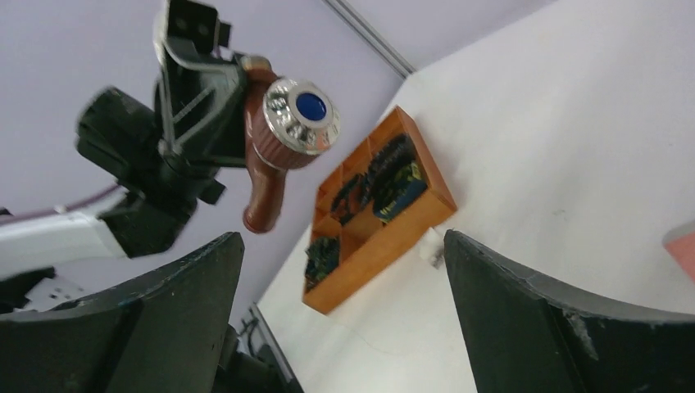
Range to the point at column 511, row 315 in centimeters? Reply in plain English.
Looks like 8.9cm.

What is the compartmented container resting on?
The compartmented container is on the white tabletop.

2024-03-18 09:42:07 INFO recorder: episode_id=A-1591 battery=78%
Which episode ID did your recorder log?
The logged episode ID is A-1591.

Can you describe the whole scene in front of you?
I see a pale tabletop tilted in view, with my two dark gripper fingers at the bottom edge. Another robot arm on the left is holding up a brown piece with a round silver part that has a blue centre. Behind it is an orange-brown container with dark items inside, and part of a reddish object shows at the right edge.

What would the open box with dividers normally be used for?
Sorting and storing small items

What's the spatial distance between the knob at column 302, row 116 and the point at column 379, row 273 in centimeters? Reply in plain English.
~37.4cm

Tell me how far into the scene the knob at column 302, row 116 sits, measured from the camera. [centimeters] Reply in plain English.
Depth: 15.3cm.

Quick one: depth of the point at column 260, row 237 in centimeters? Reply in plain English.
Depth: 83.8cm.

